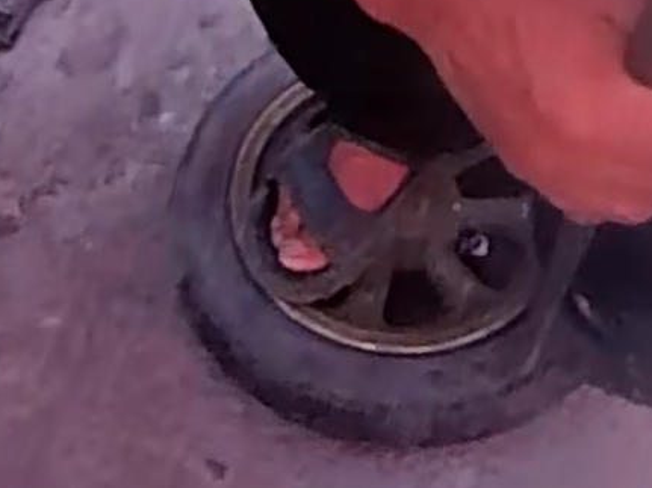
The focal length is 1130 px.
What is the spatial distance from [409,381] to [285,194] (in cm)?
18.1

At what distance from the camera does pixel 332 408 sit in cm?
90.1

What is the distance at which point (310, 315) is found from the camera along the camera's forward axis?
89.5 centimetres

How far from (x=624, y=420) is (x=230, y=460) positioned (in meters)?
0.32

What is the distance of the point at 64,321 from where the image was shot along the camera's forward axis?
0.98 m

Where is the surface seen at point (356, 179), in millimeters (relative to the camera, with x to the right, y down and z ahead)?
(23, -50, 854)

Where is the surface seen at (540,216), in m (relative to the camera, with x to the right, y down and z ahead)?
(0.158, -0.020, 0.838)

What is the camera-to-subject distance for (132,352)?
959 millimetres

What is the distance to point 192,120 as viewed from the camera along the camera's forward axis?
1.07 meters

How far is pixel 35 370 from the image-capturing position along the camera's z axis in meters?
0.96

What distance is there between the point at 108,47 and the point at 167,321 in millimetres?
321

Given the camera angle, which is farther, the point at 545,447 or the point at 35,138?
the point at 35,138

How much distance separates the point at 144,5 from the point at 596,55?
829 mm

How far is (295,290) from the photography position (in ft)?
2.94

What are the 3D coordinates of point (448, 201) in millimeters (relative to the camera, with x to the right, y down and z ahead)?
(99, -35, 920)

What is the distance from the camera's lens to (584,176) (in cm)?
40.9

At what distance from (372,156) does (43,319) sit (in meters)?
0.34

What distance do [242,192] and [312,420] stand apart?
19.5cm

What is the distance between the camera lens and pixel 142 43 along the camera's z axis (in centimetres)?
112.1
